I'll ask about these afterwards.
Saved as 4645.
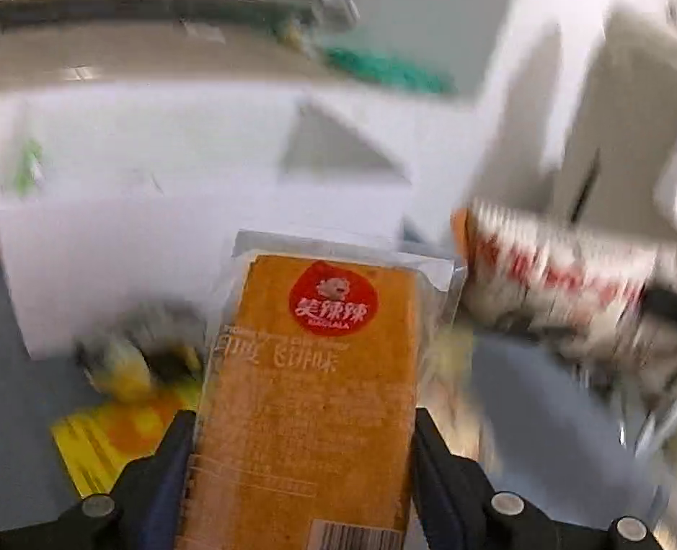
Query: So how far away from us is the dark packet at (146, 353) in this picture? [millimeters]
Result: 211
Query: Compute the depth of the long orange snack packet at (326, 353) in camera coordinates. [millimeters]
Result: 125
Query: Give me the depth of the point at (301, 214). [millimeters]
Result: 293
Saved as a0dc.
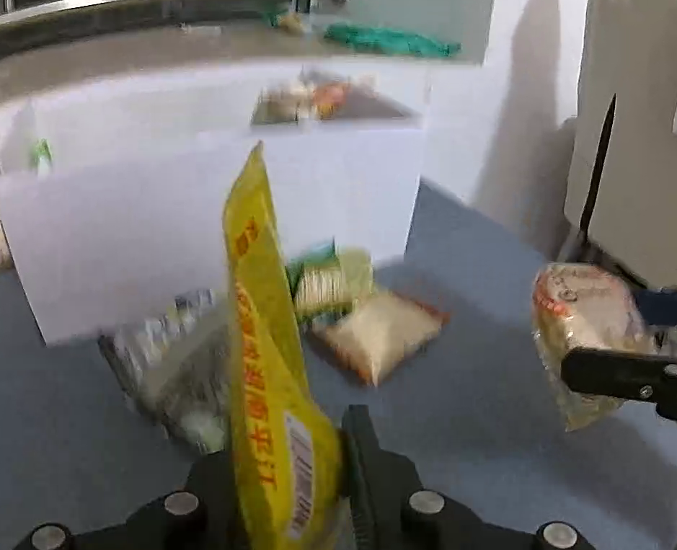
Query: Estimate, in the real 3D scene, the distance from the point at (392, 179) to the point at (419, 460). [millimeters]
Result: 191
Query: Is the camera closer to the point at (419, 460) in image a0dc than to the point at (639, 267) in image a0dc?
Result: Yep.
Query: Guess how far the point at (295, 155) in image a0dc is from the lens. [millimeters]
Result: 261
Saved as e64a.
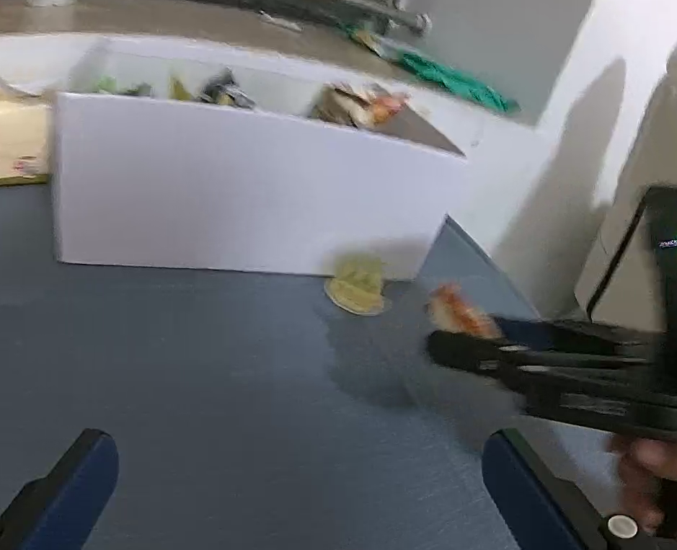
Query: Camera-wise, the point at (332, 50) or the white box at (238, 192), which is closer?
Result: white box at (238, 192)
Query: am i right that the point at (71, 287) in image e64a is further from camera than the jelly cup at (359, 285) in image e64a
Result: Nope.
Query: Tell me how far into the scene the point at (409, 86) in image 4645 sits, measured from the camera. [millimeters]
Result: 717
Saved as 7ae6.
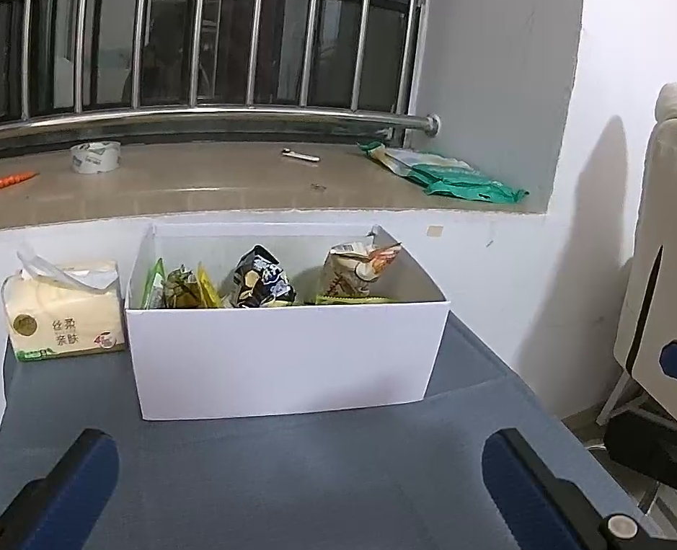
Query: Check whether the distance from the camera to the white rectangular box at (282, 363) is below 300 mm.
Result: Nope.
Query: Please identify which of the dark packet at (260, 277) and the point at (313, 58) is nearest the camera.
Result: dark packet at (260, 277)
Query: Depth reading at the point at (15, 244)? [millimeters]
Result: 455
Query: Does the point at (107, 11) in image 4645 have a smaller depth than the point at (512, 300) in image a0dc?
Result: Nope.
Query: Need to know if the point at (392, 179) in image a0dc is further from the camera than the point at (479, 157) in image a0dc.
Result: Nope.
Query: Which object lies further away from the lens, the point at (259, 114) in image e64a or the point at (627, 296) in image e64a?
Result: point at (627, 296) in image e64a
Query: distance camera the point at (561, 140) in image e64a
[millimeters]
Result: 795
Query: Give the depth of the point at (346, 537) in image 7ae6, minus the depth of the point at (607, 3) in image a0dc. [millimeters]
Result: -237
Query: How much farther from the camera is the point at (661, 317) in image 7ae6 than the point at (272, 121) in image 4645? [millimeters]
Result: 245
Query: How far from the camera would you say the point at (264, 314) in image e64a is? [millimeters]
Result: 291
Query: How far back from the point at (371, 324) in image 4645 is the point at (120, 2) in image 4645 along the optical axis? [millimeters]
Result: 604
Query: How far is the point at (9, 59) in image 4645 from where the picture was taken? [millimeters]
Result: 423
